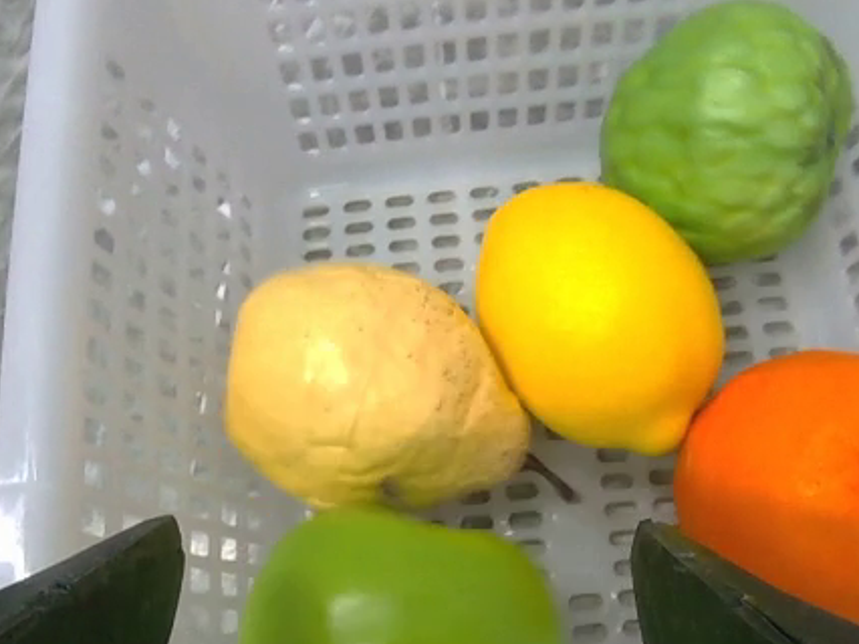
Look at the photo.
**Question:** Robot, how far are your fingertips from the green fruit located at [726, 124], in mm? Return JSON.
**Answer:** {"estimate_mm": 155}

**Question:** How far does the hand need to go straight ahead to be even with the yellow fruit located at [597, 301], in mm? Return JSON.
**Answer:** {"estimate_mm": 84}

**Question:** In image terms, is the yellow fruit located at [597, 301] left of the end effector? Return JSON.
**Answer:** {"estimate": false}

